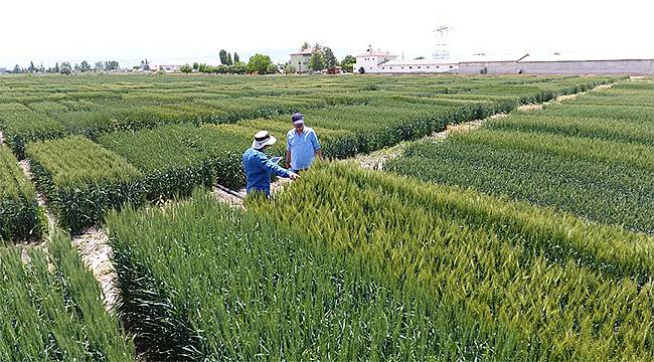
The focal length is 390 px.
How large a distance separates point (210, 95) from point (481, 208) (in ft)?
90.9

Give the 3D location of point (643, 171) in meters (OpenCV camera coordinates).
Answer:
(7.84, -0.24, 9.57)

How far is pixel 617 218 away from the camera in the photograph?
6.98m

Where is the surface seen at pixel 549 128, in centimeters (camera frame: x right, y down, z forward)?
(926, -220, 1606)

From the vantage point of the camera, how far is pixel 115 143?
11.8 metres

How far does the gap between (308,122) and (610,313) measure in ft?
47.0

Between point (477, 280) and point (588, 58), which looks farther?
point (588, 58)

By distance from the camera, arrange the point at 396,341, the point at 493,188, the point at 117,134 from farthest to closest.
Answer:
the point at 117,134
the point at 493,188
the point at 396,341

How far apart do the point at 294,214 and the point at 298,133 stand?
2771 mm

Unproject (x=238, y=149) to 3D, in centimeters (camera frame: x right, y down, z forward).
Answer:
(-254, -91, 1115)

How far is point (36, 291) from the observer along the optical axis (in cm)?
362

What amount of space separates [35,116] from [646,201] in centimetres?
2096

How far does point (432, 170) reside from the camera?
9398 mm

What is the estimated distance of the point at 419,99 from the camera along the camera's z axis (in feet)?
84.8

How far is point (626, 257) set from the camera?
4500mm

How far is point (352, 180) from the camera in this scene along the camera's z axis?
662cm

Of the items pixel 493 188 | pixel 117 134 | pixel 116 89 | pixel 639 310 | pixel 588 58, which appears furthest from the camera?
pixel 588 58

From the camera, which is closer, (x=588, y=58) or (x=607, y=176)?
(x=607, y=176)

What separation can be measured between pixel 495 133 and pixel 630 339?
11899mm

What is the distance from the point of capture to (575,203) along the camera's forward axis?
761 centimetres

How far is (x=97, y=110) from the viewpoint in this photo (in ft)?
65.2

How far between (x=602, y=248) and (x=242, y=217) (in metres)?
4.39

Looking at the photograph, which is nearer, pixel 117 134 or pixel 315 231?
pixel 315 231
